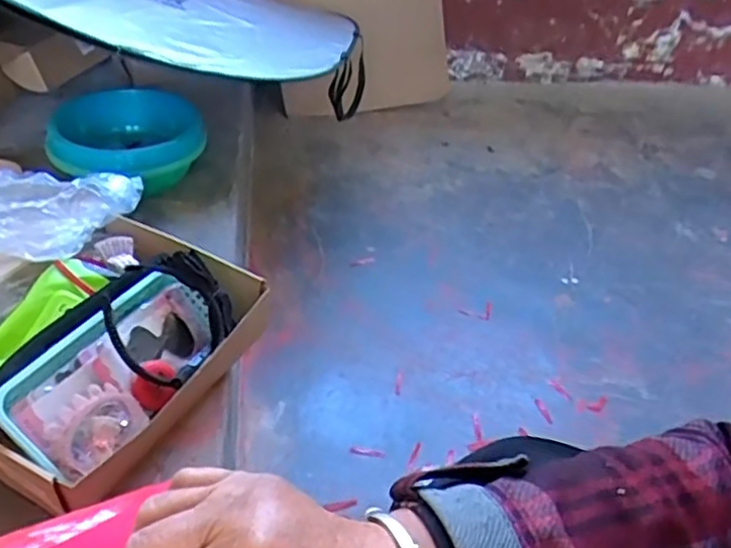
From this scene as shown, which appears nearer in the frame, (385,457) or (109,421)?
(109,421)

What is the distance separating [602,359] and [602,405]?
114 mm

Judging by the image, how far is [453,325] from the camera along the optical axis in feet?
3.917

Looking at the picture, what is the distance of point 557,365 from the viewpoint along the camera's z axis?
113.2 centimetres

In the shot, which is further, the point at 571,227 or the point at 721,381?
the point at 571,227

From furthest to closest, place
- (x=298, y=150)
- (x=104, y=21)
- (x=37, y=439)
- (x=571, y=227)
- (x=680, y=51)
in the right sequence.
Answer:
(x=680, y=51)
(x=298, y=150)
(x=571, y=227)
(x=104, y=21)
(x=37, y=439)

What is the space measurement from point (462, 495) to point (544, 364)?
87.1cm

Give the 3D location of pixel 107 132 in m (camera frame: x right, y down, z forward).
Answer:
(-0.434, -0.238, 1.132)

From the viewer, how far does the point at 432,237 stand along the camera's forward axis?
4.571 feet

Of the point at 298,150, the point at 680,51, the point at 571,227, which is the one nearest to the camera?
the point at 571,227

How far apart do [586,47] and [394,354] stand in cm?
132.0

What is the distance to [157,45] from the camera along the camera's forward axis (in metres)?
1.068

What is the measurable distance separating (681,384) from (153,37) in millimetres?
1031

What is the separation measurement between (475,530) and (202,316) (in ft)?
1.961

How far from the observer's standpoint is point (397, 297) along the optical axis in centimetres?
122.6

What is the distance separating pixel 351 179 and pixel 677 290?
0.736 m

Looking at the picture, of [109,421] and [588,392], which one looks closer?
[109,421]

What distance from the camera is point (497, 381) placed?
109.2 cm

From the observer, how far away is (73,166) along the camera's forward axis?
3.398ft

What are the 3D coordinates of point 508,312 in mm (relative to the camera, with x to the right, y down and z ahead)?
(258, 69, 1229)

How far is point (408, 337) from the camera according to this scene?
1.154 m

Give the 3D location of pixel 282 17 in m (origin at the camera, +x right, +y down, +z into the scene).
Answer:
(-0.170, -0.523, 1.375)

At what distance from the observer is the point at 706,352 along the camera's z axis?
1.181m
